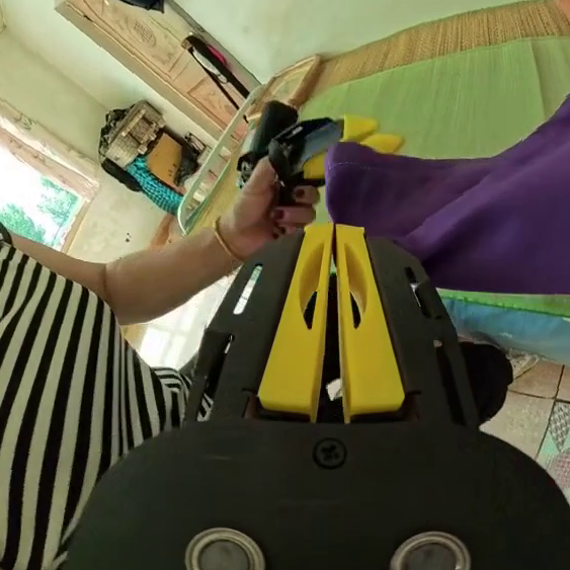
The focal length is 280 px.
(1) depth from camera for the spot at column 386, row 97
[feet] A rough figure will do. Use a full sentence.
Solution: Seen from the camera, the spot at column 386, row 97 lies at a depth of 2 feet.
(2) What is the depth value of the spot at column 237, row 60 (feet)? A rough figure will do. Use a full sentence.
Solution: The camera depth at the spot at column 237, row 60 is 4 feet.
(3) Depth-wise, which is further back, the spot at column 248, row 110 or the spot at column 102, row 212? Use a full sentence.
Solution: Between the spot at column 102, row 212 and the spot at column 248, row 110, the one that lies farther from the camera is the spot at column 102, row 212.
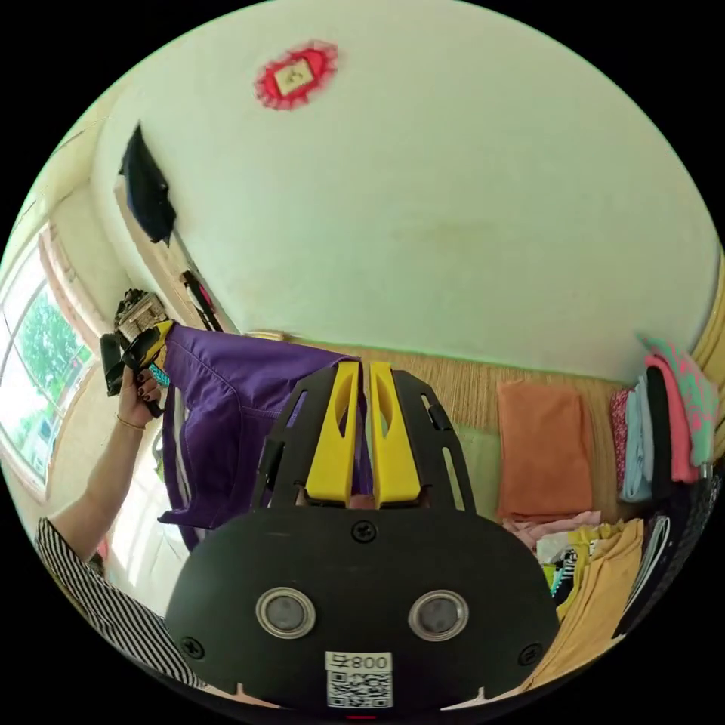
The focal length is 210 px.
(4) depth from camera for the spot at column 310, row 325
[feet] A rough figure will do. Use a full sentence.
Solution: Seen from the camera, the spot at column 310, row 325 lies at a depth of 3 feet.
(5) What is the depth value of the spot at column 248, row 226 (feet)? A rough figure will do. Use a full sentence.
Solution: The camera depth at the spot at column 248, row 226 is 2 feet.
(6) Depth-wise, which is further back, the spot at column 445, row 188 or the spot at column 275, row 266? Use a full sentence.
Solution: Between the spot at column 275, row 266 and the spot at column 445, row 188, the one that lies farther from the camera is the spot at column 275, row 266.
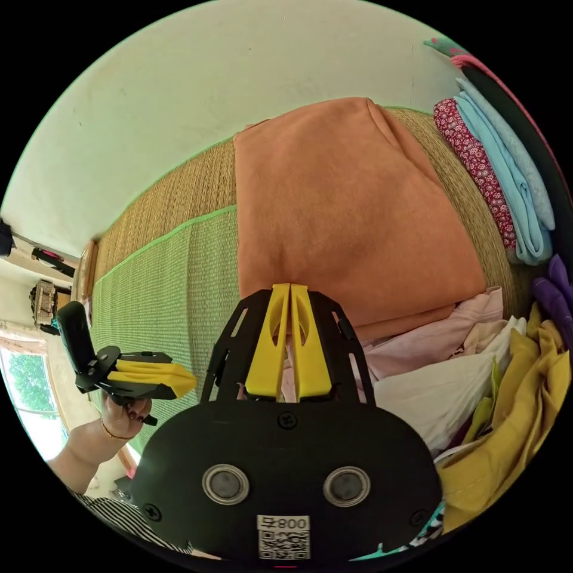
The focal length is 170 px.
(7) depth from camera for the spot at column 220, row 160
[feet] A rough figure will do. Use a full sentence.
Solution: Seen from the camera, the spot at column 220, row 160 lies at a depth of 1 foot.
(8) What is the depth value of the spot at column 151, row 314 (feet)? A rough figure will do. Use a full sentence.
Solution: The camera depth at the spot at column 151, row 314 is 1 foot.
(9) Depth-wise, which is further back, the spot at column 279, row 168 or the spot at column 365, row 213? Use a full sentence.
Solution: Between the spot at column 365, row 213 and the spot at column 279, row 168, the one that lies farther from the camera is the spot at column 279, row 168.
